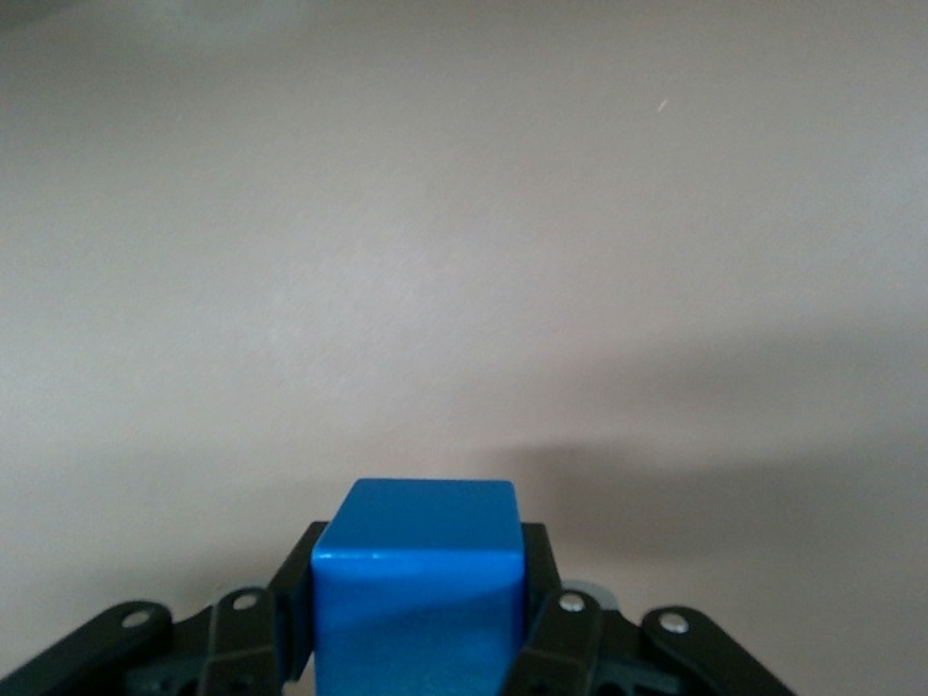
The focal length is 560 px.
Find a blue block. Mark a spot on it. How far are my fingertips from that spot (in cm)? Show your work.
Where the fingertips would meet: at (430, 554), depth ≈ 16.4 cm
Blue block: at (416, 558), depth ≈ 11.9 cm
Forward = object depth − fingertip depth = 11.9 − 16.4 = -4.5 cm
Right of the fingertips ≈ 0.0 cm
Down from the fingertips ≈ -1.5 cm
Distance = √(forward² + right² + down²) = √((-4.5)² + 0.0² + (-1.5)²) = 4.7 cm
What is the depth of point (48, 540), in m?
0.32
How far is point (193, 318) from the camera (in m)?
0.30
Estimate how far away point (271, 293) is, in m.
0.29
